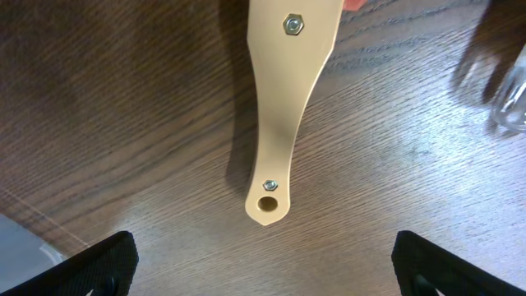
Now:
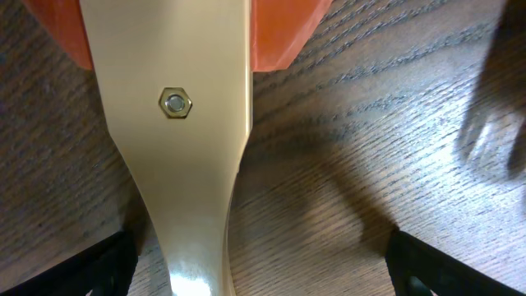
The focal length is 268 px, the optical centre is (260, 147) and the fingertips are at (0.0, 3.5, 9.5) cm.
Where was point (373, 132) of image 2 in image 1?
[401, 62]
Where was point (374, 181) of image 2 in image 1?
[395, 97]
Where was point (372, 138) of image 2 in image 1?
[400, 66]
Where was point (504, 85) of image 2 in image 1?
[491, 35]
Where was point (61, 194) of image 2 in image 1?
[181, 89]
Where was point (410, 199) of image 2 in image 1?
[416, 112]
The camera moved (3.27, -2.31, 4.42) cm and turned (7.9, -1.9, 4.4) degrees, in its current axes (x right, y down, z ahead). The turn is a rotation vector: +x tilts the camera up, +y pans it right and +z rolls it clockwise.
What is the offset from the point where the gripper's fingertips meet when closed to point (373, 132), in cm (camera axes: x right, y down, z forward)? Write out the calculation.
Match in image 1: (401, 62)
Lens distortion: small
With the camera's turn undone = (401, 62) rotated by (-7.9, 1.9, -4.4) degrees = (402, 90)
Disparity in y = 90 − 132 = -42 px
Pixels from centre = 90 − 147 = -57 px
Depth = (focal length × move down − pixels from centre × move ahead) / disparity = (268 × (-2.31) − (-57) × 4.42) / (-42) = (-619.08 − (-251.94)) / (-42) = -367.14 / (-42) = 8.7 cm
Right of the camera = (x − centre x) × depth / focal length = (373 − 260) × 8.7 / 268 = 3.7 cm
Down from the camera = (y − centre y) × depth / focal length = (132 − 147) × 8.7 / 268 = -0.5 cm
Offset = (right, down, depth) − fingertips = (3.7, -0.5, 8.7) − (0.0, 3.5, 9.5) = (3.7, -4.0, -0.8) cm
Would the fingertips close on that exact spot? no
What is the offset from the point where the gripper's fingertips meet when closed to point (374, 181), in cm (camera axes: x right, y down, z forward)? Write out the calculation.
Match in image 1: (395, 97)
Lens distortion: small
With the camera's turn undone = (395, 97) rotated by (-7.9, 1.9, -4.4) degrees = (401, 123)
Disparity in y = 123 − 181 = -58 px
Pixels from centre = 123 − 147 = -24 px
Depth = (focal length × move down − pixels from centre × move ahead) / disparity = (268 × (-2.31) − (-24) × 4.42) / (-58) = (-619.08 − (-106.08)) / (-58) = -513 / (-58) = 8.8 cm
Right of the camera = (x − centre x) × depth / focal length = (374 − 260) × 8.8 / 268 = 3.7 cm
Down from the camera = (y − centre y) × depth / focal length = (181 − 147) × 8.8 / 268 = 1.1 cm
Offset = (right, down, depth) − fingertips = (3.7, 1.1, 8.8) − (0.0, 3.5, 9.5) = (3.7, -2.4, -0.7) cm
Would the fingertips close on that exact spot? no
